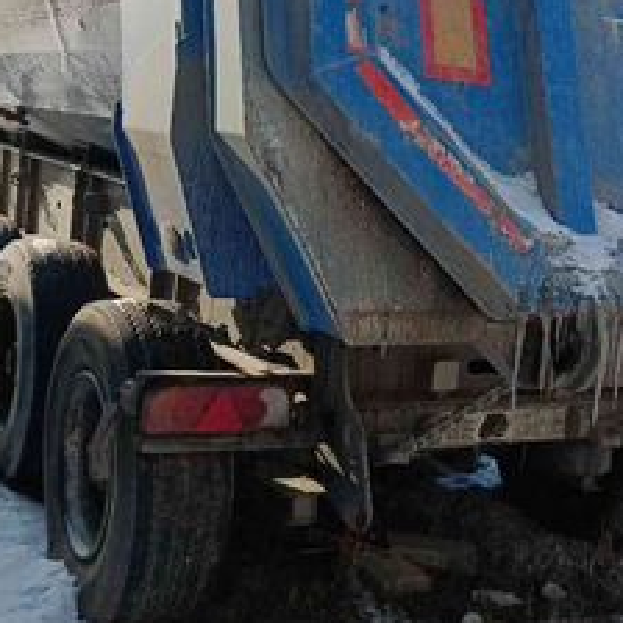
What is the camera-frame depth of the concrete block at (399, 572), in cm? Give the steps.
Edge pixels: (362, 554), (422, 596)
Actual size across the line of sight ≈ 25.7 cm
Size in the image = sqrt((422 - 362)^2 + (596 - 554)^2) = 73 px
Focal length ≈ 1170 px
Depth = focal length * actual size / size in the image = 1170 * 25.7 / 73 = 411.9 cm
